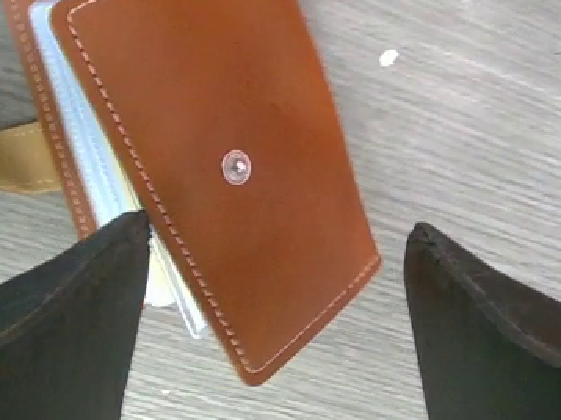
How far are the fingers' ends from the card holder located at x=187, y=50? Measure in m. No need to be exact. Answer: 0.05 metres
